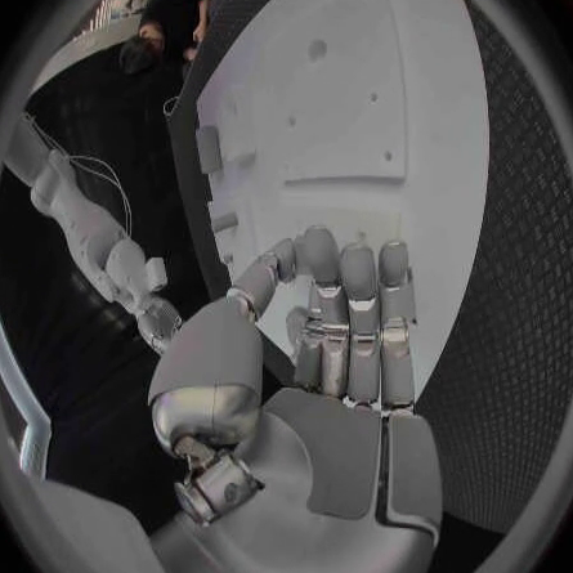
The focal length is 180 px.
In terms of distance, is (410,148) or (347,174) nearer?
(410,148)

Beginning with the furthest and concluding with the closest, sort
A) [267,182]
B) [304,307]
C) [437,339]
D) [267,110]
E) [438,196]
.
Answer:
[304,307]
[267,182]
[267,110]
[437,339]
[438,196]

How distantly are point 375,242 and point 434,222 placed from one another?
4.2cm

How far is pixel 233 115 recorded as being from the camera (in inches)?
6.06

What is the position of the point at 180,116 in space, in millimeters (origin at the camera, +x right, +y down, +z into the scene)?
(-258, -335, 307)

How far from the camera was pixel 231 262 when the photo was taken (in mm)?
293

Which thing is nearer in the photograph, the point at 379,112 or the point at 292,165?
the point at 379,112

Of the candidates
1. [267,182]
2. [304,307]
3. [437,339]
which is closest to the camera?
[437,339]

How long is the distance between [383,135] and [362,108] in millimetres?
20

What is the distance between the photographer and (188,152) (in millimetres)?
328

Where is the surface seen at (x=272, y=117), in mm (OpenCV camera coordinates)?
(-14, -128, 138)

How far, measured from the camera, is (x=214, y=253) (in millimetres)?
388

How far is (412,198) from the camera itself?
0.088 metres

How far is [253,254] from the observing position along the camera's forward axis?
240mm

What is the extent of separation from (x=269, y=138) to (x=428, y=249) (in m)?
0.158

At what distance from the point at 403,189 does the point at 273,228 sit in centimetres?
13.6

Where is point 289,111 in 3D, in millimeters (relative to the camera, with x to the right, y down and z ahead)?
(2, -119, 121)

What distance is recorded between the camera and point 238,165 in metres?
0.205

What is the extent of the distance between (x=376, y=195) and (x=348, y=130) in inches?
1.57

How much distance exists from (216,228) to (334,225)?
0.156 m

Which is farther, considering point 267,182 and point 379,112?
point 267,182

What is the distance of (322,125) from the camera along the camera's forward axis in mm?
106

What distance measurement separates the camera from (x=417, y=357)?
117 millimetres
